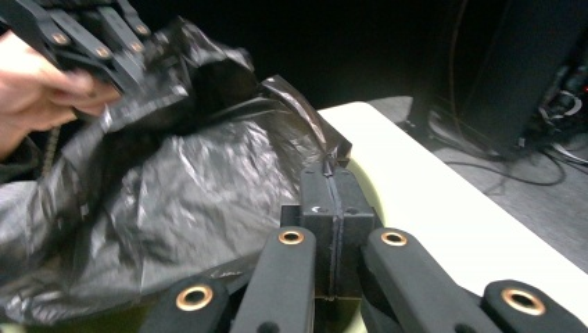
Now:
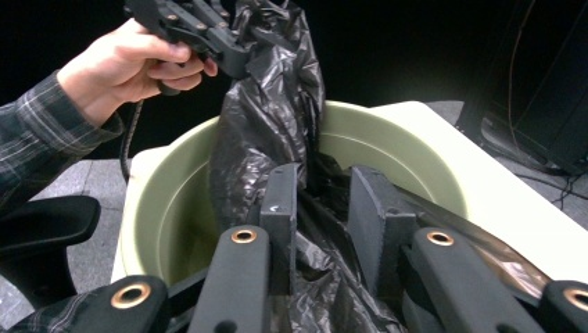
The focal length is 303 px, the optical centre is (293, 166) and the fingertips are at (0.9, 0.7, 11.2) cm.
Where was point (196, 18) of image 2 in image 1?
[97, 39]
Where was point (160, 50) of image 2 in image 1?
[53, 78]
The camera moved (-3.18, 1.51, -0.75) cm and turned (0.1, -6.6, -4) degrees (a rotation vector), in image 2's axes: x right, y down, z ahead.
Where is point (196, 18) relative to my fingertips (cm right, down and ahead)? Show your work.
In image 1: (97, 39)
Lens distortion: small
Without the rotation = (97, 39) rotated by (-0.1, 6.6, 4) degrees = (152, 36)
Parallax in x = 152 - 196 = -44 px
Pixels from centre = 152 - 293 = -141 px
Depth = (focal length * move right - pixels from centre * move ahead) / parallax = (303 * (-3.18) - (-141) * (-0.75)) / (-44) = (-963.54 - 105.75) / (-44) = -1069.29 / (-44) = 24.3 cm
Right of the camera ≈ -7.9 cm
Down from the camera ≈ -12.0 cm
From the fingertips = (right, down, depth) - fingertips = (-7.9, -12.0, 24.3) - (0.9, 0.7, 11.2) = (-8.8, -12.7, 13.1) cm
Would the fingertips close on that exact spot? no
